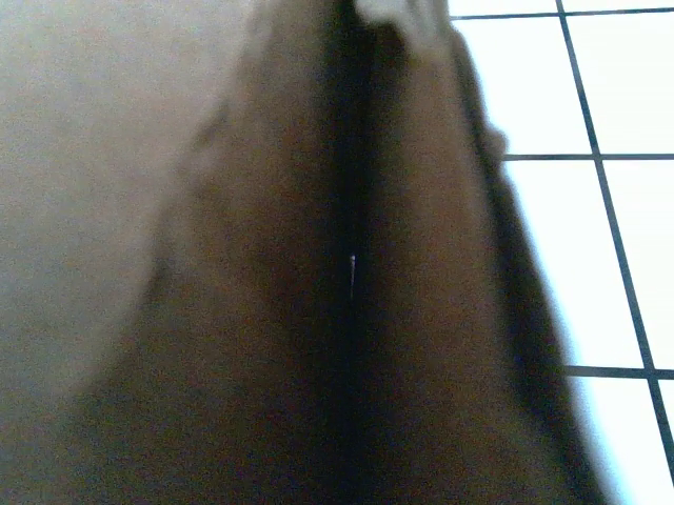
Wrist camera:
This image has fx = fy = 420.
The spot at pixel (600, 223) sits 182 millimetres from the camera.
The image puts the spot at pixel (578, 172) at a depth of 193 millimetres.
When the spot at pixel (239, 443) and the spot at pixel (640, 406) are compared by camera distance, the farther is the spot at pixel (640, 406).
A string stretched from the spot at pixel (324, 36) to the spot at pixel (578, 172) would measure 131 millimetres.
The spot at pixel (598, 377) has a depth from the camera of 157 millimetres.
